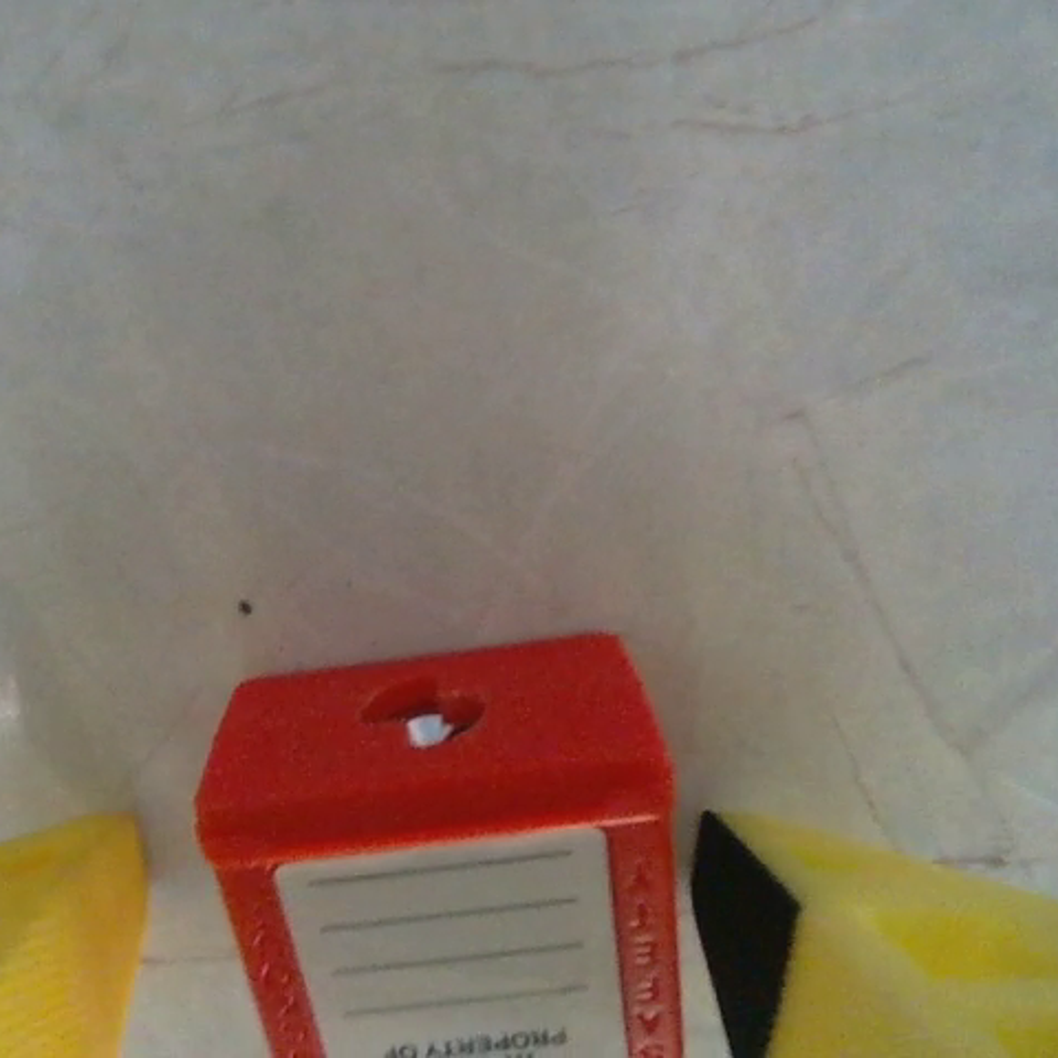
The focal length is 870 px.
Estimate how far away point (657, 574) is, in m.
0.082
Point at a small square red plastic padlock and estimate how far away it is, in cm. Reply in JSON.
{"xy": [433, 832], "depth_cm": 6.9}
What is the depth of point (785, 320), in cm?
7.3
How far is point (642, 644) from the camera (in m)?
0.085
